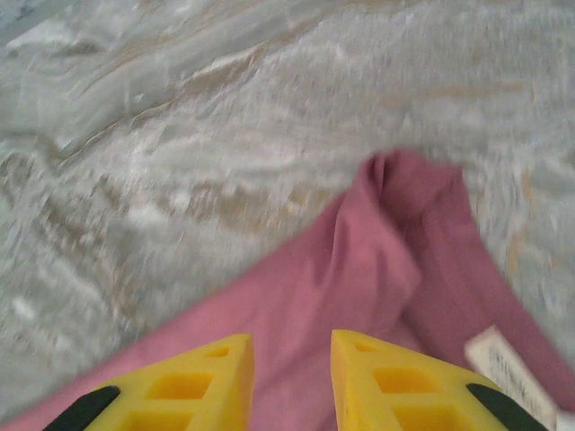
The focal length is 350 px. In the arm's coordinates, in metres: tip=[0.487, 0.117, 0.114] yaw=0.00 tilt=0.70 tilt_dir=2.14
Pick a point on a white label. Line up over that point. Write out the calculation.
White label: pixel (507, 363)
Where the gripper would land: (357, 312)
Error right in the picture ≈ 0.060 m
Error up in the picture ≈ -0.023 m
Picture right, in the arm's axes = (cos(yaw), sin(yaw)) = (cos(0.00), sin(0.00)) = (1.000, 0.000)
Picture up, in the arm's axes = (-sin(yaw), cos(yaw)) = (0.000, 1.000)
Move = error right * picture right + error up * picture up = 0.060 * (1.000, 0.000) + (-0.023) * (0.000, 1.000) = (0.060, -0.023) m
Goal = tip + move = (0.487, 0.117) + (0.060, -0.023) = (0.547, 0.094) m
Length of the move = sqrt(0.060^2 + (-0.023)^2) = 0.064 m
Lined up before moving (within 0.02 m)? 0.064 >= 0.02, so no
